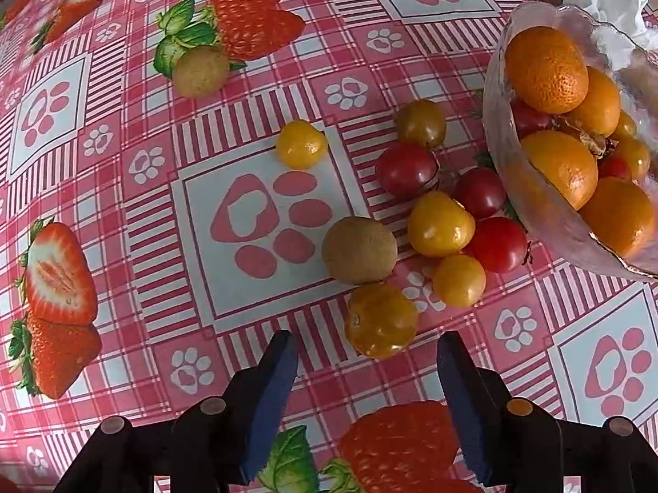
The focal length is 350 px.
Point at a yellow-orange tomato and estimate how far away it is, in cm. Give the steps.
Location: (381, 320)
Endpoints: (381, 283), (381, 358)
Span in the image = 358 - 283 = 75 px
Actual span ≈ 2.5 cm
Depth = focal length × actual span / span in the image = 350 × 2.5 / 75 = 11.7 cm
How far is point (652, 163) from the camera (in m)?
0.14
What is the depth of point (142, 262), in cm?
12.6
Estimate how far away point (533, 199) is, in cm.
10.9
